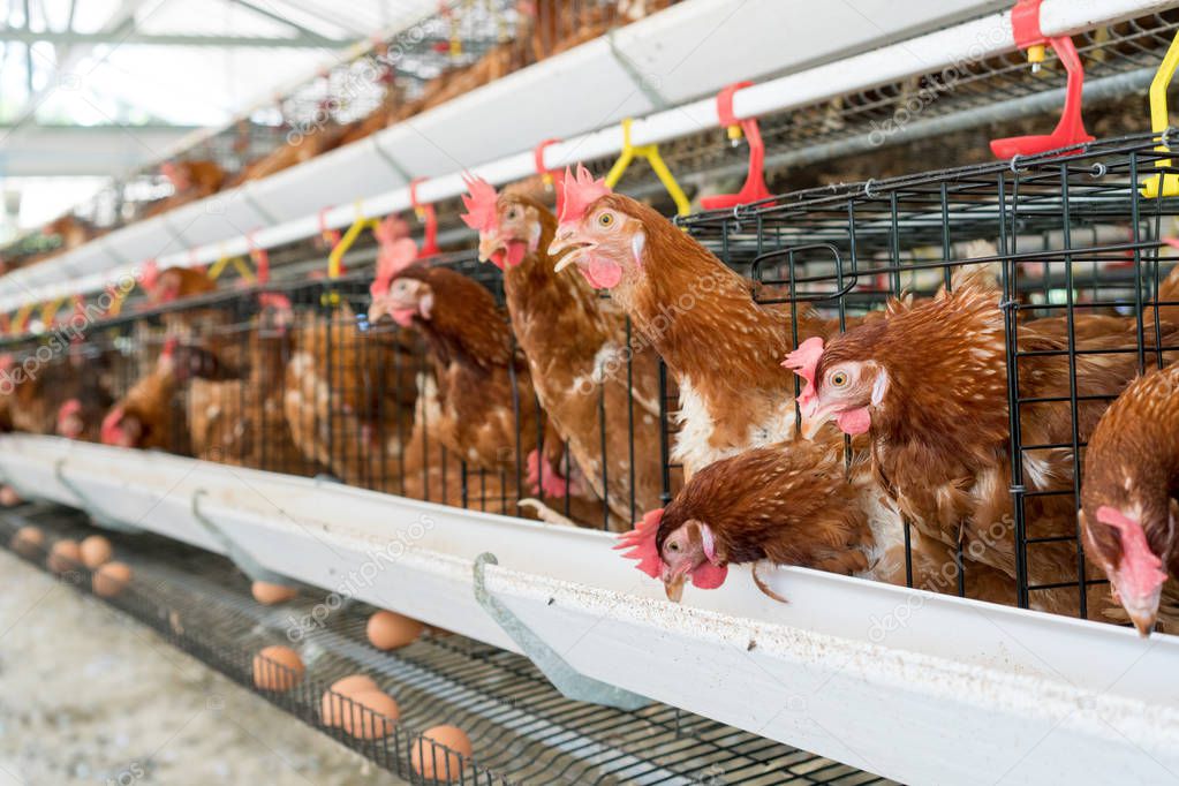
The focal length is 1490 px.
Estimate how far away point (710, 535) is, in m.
1.050
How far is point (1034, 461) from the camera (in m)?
0.975
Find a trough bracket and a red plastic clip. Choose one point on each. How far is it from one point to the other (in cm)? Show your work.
Trough bracket: at (548, 654), depth ≈ 116.4 cm
Red plastic clip: at (755, 155), depth ≈ 117.6 cm
Gap in the image plane ≈ 42.5 cm
Depth gap = 117.6 - 116.4 = 1.2 cm
Distance = sqrt(gap in the image plane^2 + depth gap^2) = sqrt(42.5^2 + 1.2^2) = 42.5 cm
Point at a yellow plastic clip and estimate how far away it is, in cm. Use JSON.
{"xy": [344, 250], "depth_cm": 182.6}
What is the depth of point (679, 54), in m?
1.303
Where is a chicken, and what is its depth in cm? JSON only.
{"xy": [792, 527], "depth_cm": 106.2}
